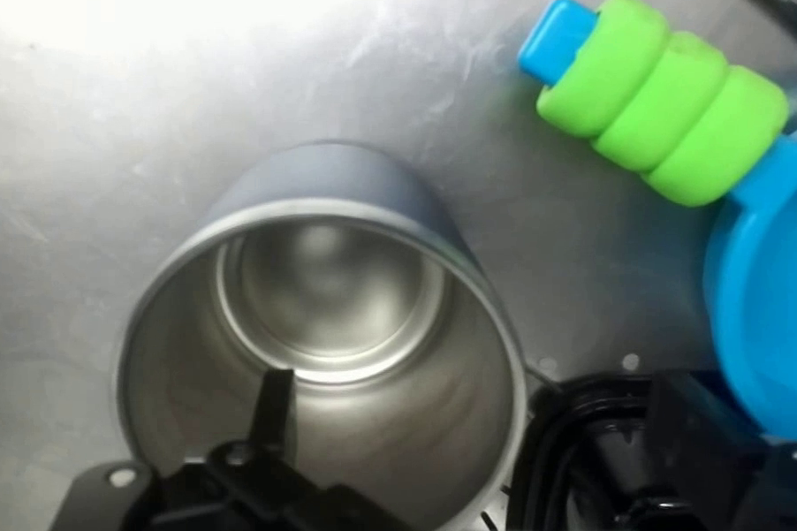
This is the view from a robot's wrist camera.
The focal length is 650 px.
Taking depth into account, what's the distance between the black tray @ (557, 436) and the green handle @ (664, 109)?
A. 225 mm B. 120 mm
B.
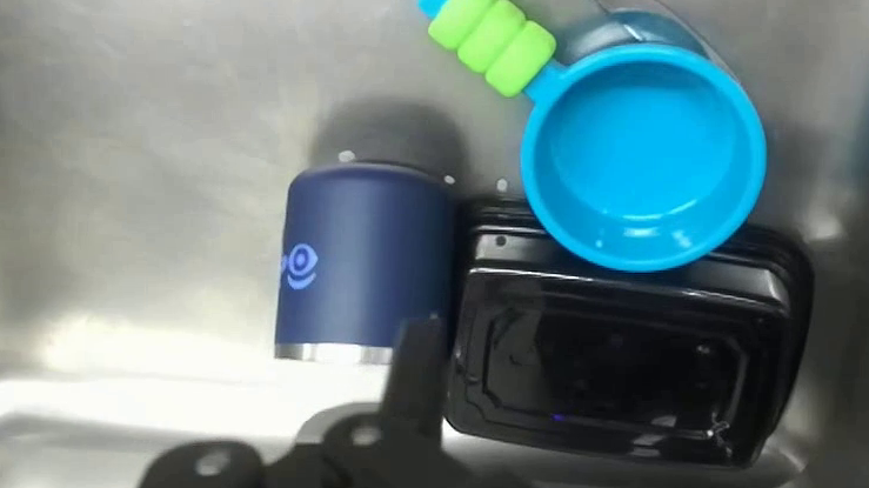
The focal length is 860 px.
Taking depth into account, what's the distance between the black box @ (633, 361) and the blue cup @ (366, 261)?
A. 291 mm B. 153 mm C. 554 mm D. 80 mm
B.
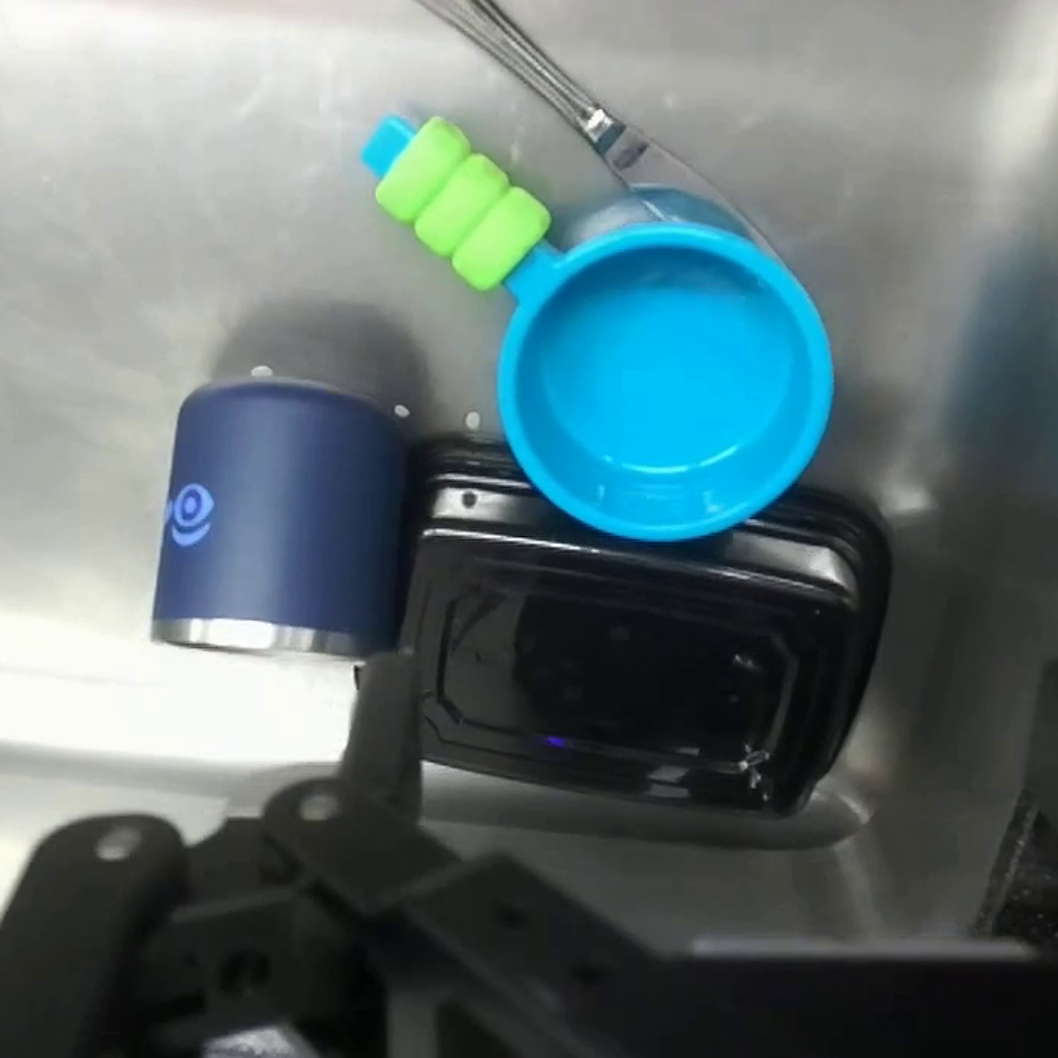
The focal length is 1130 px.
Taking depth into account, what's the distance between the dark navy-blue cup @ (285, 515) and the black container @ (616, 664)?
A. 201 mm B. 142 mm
B.
